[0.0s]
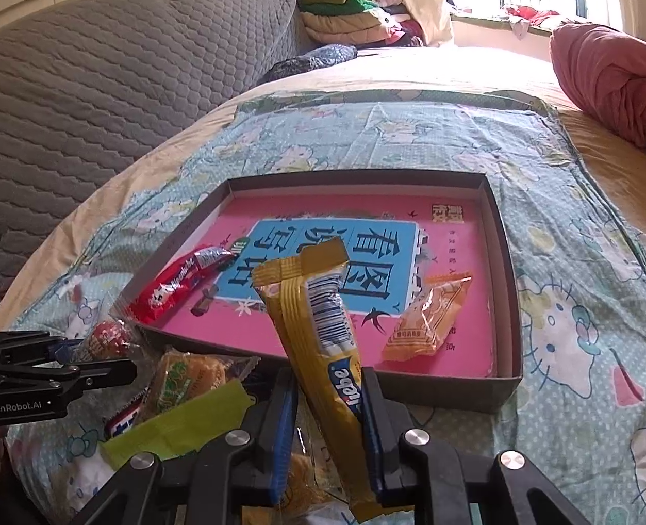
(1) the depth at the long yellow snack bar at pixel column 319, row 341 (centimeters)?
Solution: 10.1
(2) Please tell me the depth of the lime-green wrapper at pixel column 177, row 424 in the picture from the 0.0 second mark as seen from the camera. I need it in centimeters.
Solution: 11.4
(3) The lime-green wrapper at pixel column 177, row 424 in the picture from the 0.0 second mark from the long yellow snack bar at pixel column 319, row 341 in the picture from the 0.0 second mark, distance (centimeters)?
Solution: 7.7
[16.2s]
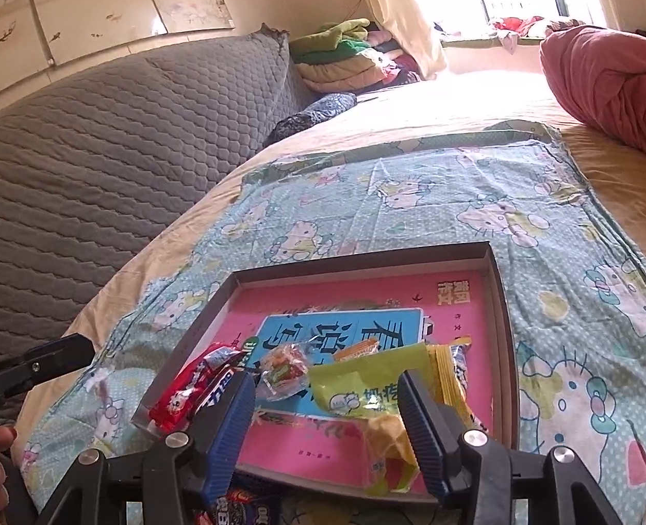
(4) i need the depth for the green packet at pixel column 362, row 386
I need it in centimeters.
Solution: 18.7
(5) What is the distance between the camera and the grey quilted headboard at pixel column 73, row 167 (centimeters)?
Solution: 56.2
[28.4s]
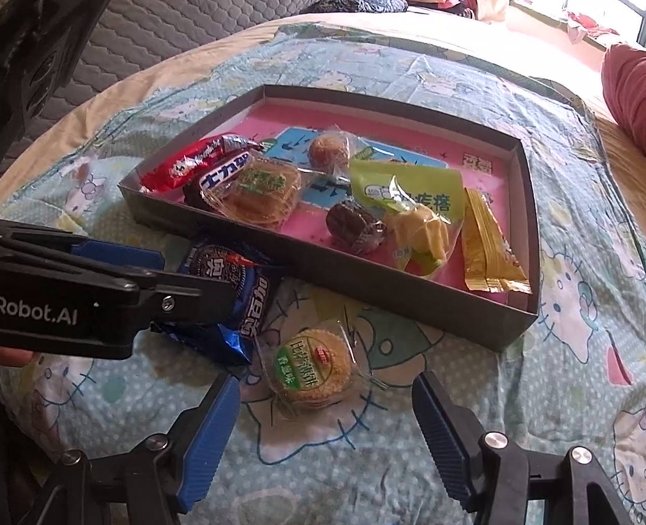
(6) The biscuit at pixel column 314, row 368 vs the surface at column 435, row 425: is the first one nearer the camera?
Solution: no
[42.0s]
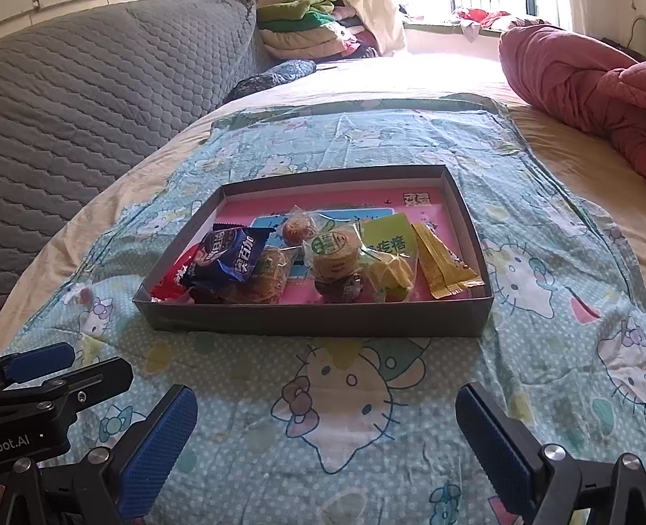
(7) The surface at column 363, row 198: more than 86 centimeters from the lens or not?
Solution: no
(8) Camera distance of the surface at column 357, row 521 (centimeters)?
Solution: 12.4
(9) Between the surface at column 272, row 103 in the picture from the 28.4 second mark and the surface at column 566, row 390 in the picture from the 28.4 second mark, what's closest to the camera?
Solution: surface at column 566, row 390 in the picture from the 28.4 second mark
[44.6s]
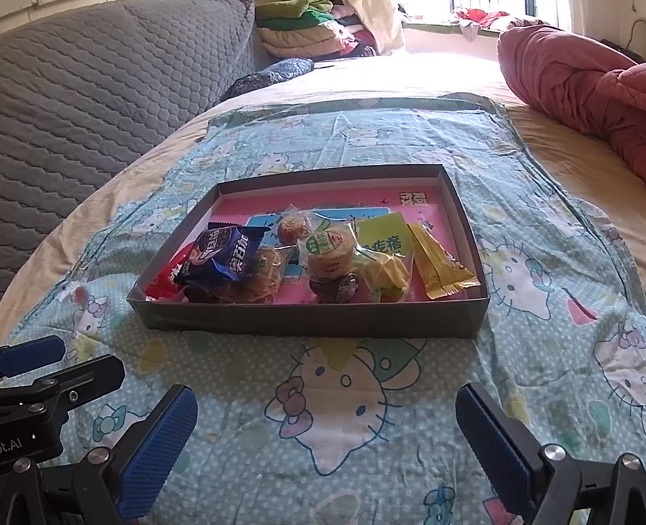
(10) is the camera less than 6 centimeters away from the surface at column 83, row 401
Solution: no
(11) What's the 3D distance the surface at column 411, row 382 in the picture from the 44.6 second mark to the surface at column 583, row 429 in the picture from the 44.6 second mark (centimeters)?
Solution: 12.5
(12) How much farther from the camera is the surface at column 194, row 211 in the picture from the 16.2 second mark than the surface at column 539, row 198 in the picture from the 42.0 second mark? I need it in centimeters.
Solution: 43.3
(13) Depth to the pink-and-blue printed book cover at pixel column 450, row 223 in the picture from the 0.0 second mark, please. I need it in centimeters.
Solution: 27.0
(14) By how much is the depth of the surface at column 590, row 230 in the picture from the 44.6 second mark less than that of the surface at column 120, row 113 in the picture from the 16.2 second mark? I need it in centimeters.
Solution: 41.5
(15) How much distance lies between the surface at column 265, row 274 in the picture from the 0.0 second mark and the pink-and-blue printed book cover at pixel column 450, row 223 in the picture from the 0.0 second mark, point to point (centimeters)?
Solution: 20.9
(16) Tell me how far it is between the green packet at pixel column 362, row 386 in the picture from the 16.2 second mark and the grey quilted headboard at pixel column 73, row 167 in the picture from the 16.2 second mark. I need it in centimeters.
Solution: 79.3
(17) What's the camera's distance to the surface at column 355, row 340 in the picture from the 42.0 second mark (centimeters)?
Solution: 22.1
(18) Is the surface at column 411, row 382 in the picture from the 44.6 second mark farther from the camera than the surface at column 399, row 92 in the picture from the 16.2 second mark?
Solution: no
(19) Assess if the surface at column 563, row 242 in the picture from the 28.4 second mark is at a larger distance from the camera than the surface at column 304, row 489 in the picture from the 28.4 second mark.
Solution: yes
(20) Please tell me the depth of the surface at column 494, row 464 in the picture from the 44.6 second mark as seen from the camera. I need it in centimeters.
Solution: 6.9
